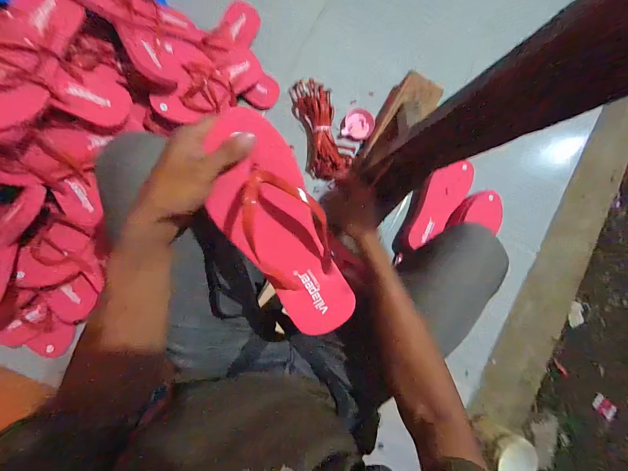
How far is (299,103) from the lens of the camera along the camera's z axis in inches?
25.31

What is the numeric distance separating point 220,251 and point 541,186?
28.57 inches

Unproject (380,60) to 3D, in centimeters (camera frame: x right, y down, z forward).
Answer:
(15.8, -41.9, 66.0)

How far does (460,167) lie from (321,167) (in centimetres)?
32.7

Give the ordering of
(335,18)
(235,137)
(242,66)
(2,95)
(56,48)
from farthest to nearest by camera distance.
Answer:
(335,18) → (242,66) → (56,48) → (2,95) → (235,137)

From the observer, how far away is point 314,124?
0.62 meters

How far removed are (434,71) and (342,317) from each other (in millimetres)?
610

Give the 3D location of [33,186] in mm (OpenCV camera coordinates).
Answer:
(-428, -74, 421)

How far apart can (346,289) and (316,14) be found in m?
0.66

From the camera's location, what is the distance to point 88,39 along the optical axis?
43.8cm

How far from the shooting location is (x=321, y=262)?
0.30 m

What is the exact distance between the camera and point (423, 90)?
2.071ft

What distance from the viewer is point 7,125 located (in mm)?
368

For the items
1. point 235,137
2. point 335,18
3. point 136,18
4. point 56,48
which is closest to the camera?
point 235,137

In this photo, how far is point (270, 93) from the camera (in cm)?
63.9

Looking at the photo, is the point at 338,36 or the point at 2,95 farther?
the point at 338,36

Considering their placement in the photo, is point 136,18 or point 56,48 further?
point 136,18

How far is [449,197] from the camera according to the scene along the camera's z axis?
66.0 centimetres

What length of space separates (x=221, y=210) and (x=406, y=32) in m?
0.63

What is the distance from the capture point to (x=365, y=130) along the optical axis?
678 millimetres

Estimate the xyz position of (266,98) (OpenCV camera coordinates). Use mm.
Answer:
(-110, -315, 636)

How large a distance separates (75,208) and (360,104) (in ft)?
2.09

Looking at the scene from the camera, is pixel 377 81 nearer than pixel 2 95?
No
